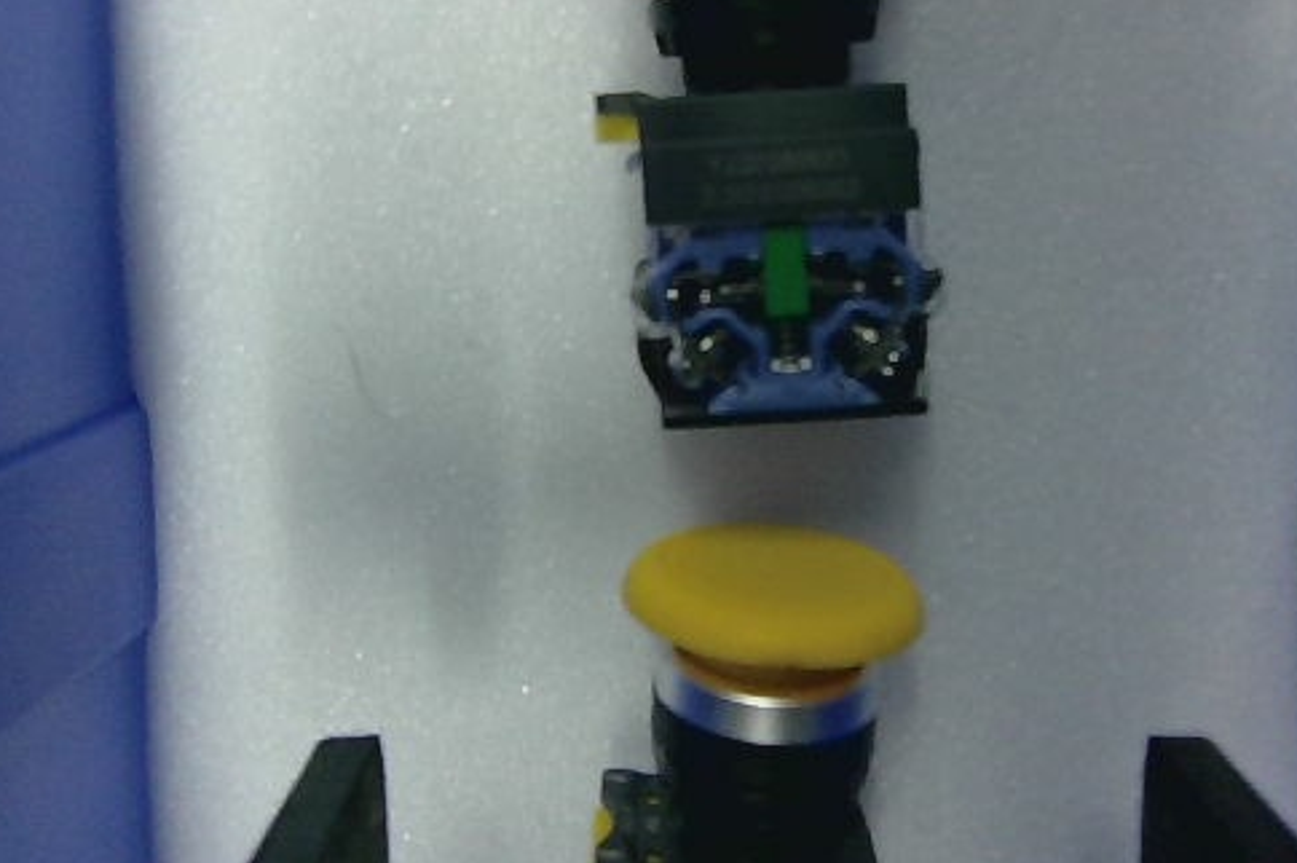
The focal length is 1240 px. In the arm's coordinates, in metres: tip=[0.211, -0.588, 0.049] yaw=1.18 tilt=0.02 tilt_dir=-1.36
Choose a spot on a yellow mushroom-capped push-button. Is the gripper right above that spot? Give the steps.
Yellow mushroom-capped push-button: pixel (773, 649)
Spot straight below the gripper: (775, 760)
Error right in the picture: about -0.001 m
Error up in the picture: about 0.017 m
Picture right, in the arm's axes = (cos(yaw), sin(yaw)) = (cos(1.18), sin(1.18)) = (0.381, 0.925)
Picture up, in the arm's axes = (-sin(yaw), cos(yaw)) = (-0.925, 0.381)
Move = error right * picture right + error up * picture up = -0.001 * (0.381, 0.925) + 0.017 * (-0.925, 0.381) = (-0.016, 0.006) m
Target = tip + move = (0.211, -0.588) + (-0.016, 0.006) = (0.195, -0.582) m
Length of the move = sqrt((-0.016)^2 + 0.006^2) = 0.017 m
Lined up (within 0.02 m)? 0.017 < 0.02, so yes
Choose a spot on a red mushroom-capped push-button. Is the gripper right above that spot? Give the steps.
Red mushroom-capped push-button: pixel (757, 100)
Spot straight below the gripper: (775, 760)
Error right in the picture: about -0.002 m
Error up in the picture: about 0.084 m
Picture right, in the arm's axes = (cos(yaw), sin(yaw)) = (cos(1.18), sin(1.18)) = (0.381, 0.925)
Picture up, in the arm's axes = (-sin(yaw), cos(yaw)) = (-0.925, 0.381)
Move = error right * picture right + error up * picture up = -0.002 * (0.381, 0.925) + 0.084 * (-0.925, 0.381) = (-0.078, 0.030) m
Target = tip + move = (0.211, -0.588) + (-0.078, 0.030) = (0.133, -0.558) m
Length of the move = sqrt((-0.078)^2 + 0.030^2) = 0.084 m
Lined up (within 0.02 m)? 0.084 >= 0.02, so no
